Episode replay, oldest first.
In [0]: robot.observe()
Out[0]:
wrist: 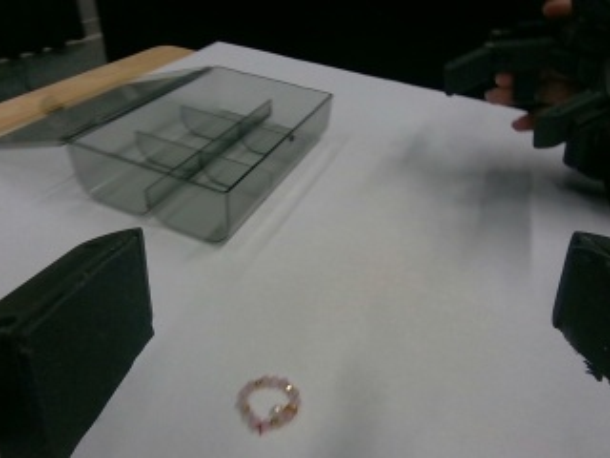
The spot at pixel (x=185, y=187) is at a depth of 25.3 centimeters.
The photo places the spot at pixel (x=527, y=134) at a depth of 44.8 centimeters.
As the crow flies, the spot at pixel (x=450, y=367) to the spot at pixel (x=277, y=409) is 9.4 centimeters.
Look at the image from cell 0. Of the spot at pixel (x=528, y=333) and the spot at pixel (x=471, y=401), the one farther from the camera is the spot at pixel (x=528, y=333).
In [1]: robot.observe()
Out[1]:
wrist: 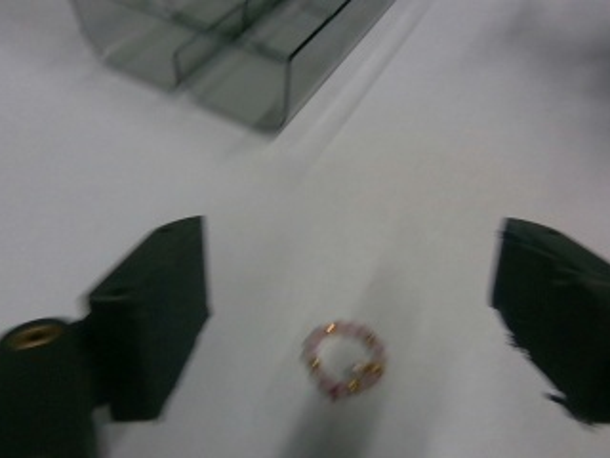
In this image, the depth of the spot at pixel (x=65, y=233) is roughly 16.8 centimeters.
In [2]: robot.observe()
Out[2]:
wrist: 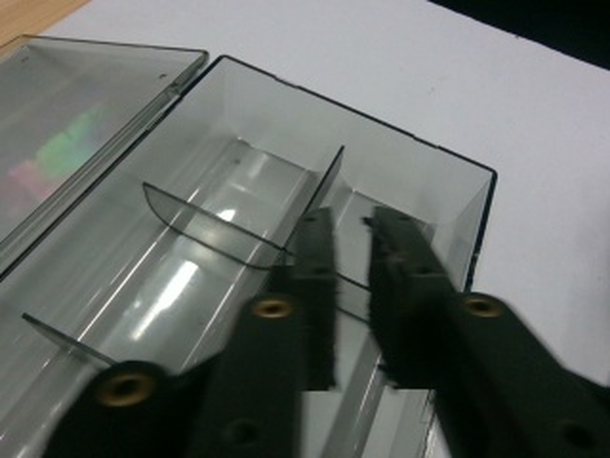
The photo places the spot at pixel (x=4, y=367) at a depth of 13.8 centimeters.
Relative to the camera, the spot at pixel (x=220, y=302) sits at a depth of 16.1 centimeters.
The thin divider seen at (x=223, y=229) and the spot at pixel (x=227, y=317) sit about 3.4 centimeters from each other.
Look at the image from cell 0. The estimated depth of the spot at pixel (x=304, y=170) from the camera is 35.6 centimeters.
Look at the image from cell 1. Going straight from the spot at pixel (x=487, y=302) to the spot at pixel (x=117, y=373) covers 14.0 centimeters.
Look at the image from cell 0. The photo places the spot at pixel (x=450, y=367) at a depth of 21.8 centimeters.
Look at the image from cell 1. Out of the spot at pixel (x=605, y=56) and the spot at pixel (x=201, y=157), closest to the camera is the spot at pixel (x=201, y=157).
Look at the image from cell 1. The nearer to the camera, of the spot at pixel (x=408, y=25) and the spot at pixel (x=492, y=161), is the spot at pixel (x=492, y=161).
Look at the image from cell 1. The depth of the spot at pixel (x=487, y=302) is 16.3 centimeters.
